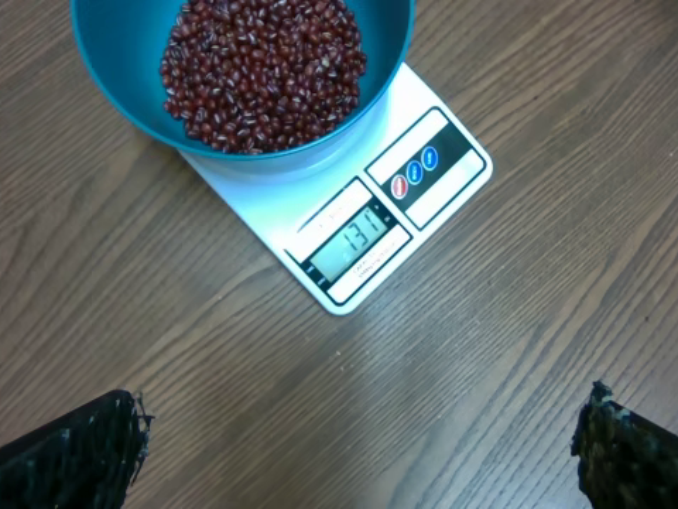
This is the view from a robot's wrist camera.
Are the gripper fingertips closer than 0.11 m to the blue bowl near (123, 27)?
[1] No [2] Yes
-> [1] No
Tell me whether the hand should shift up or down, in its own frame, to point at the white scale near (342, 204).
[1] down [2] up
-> [1] down
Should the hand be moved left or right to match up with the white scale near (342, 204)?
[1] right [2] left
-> [2] left
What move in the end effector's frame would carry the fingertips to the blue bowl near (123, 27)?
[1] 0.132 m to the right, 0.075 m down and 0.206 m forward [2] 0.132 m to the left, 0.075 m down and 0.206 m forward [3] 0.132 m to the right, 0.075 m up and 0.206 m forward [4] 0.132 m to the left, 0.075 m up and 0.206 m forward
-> [4] 0.132 m to the left, 0.075 m up and 0.206 m forward
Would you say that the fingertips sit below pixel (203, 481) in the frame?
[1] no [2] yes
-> [1] no
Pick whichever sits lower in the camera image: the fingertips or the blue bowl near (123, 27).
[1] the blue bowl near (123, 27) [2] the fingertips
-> [2] the fingertips
